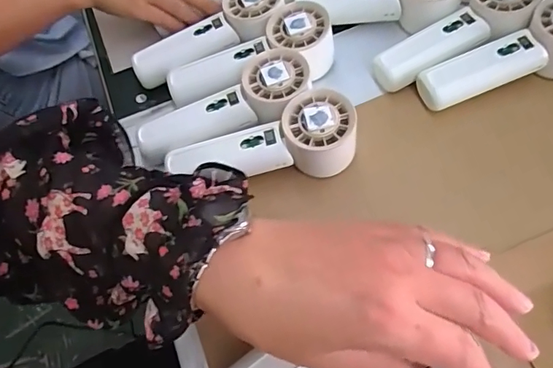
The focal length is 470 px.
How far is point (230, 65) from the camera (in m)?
0.417
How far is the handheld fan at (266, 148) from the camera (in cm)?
39.2
